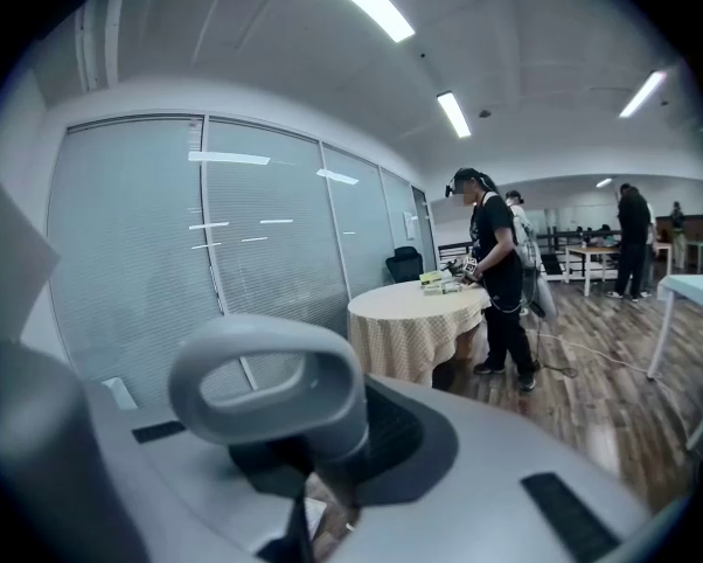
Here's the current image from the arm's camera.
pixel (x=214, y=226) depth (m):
0.93
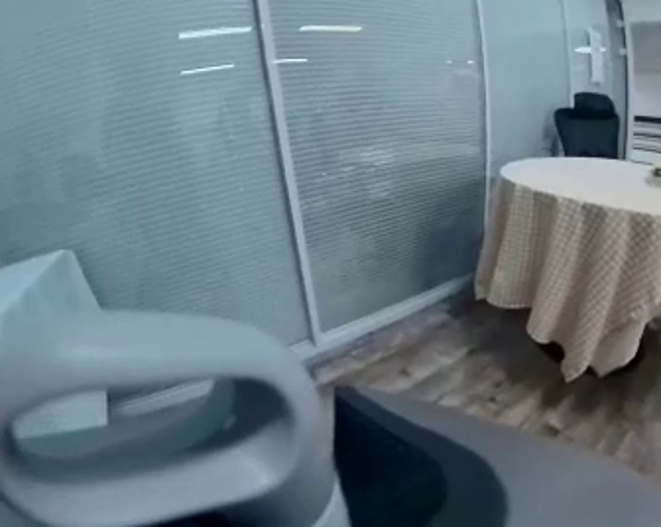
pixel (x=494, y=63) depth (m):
1.23
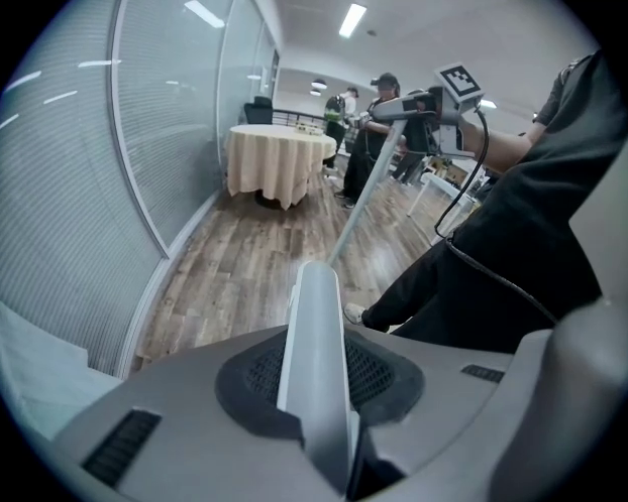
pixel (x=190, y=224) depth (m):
1.10
